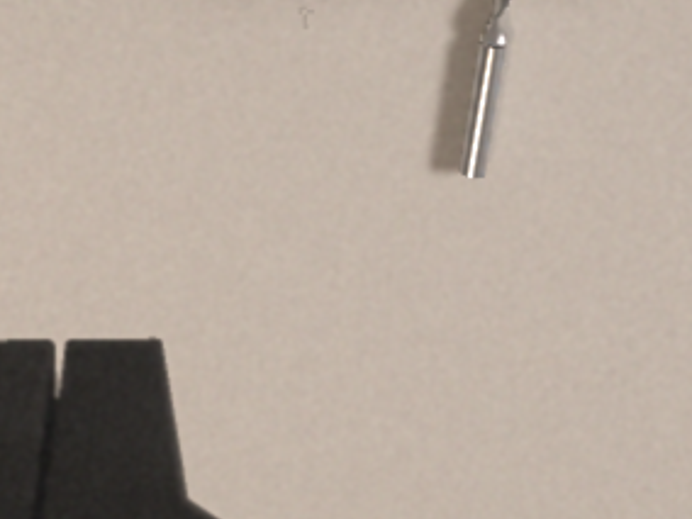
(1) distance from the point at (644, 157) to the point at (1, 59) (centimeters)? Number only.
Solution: 11.5
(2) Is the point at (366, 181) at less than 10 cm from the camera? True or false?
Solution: false
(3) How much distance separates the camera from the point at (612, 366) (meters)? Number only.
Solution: 0.273
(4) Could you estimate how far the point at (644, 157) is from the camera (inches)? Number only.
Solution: 10.0
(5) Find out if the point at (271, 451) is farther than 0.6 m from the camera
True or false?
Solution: false
